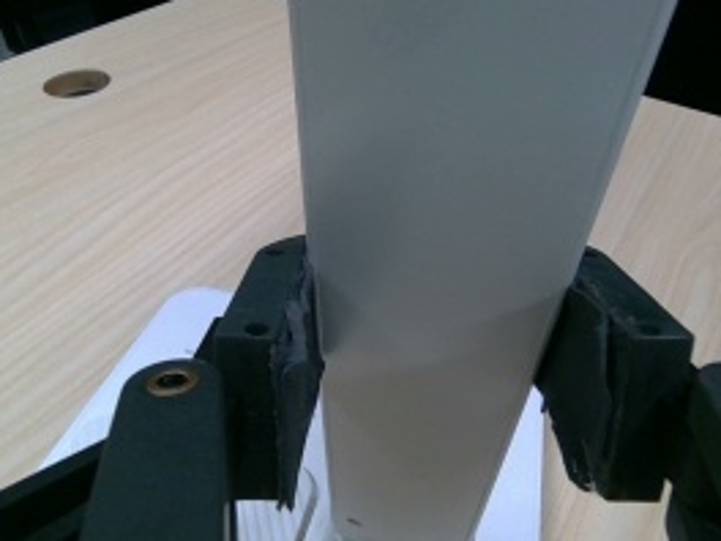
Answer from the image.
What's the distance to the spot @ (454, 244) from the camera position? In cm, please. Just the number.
8.2
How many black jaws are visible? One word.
Two
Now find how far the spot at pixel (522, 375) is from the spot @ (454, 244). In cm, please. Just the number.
3.0
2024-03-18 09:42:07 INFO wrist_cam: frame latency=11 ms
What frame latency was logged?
11 ms
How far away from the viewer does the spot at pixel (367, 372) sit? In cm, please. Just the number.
10.9
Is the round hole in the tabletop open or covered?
The round hole is open.
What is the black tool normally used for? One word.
Gripping
